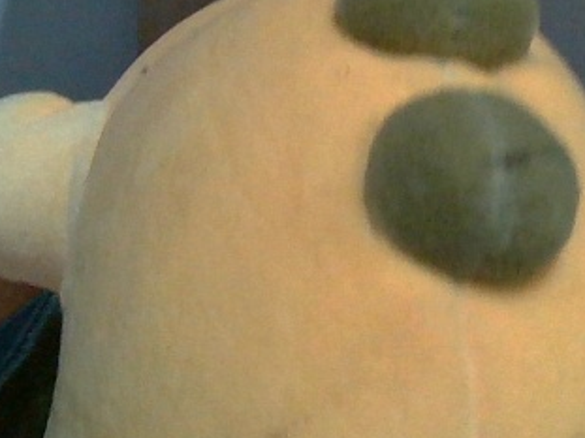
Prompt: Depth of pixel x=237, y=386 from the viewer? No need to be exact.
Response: approximately 3 in

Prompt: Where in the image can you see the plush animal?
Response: x=345, y=333

